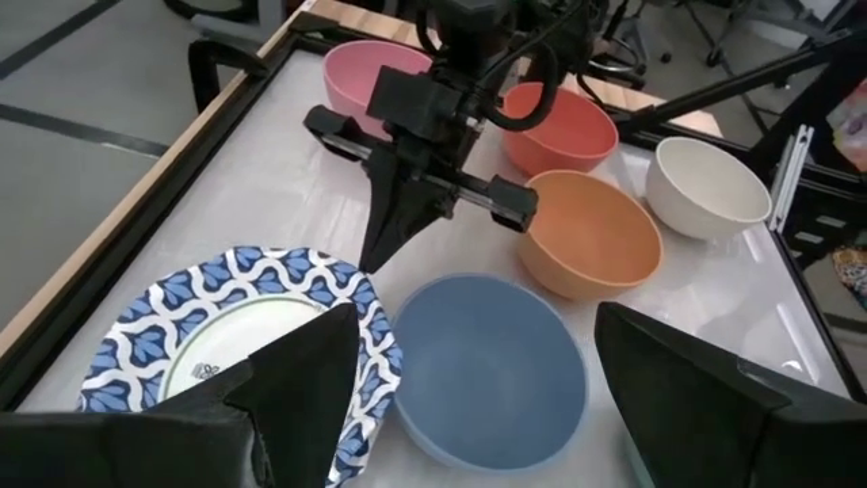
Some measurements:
To drag the patterned bowl at (203, 366) toward the middle of the image, which side of it do you hold, right or left?
1) right
2) left
1

If you stood in front of the camera facing into its lens, which hand would be on the side of the patterned bowl at (203, 366): left or right?
1) left
2) right
2

